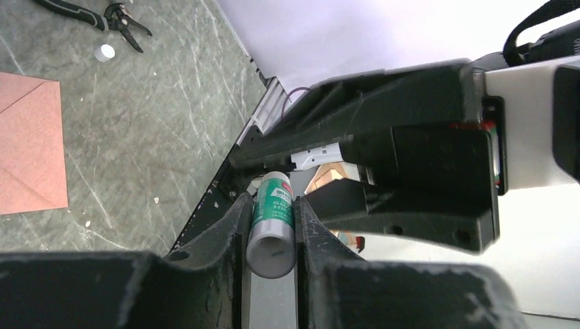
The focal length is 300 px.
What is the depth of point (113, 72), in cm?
45.3
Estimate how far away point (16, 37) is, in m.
0.359
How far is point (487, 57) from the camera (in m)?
0.204
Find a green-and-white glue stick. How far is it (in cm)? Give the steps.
Position in the image: (272, 226)
Edges: (251, 225), (294, 225)
Size in the image = 294 - 251 = 43 px
Actual size: about 1.5 cm
Distance from the camera = focal length * actual size / size in the image = 300 * 1.5 / 43 = 10.5 cm
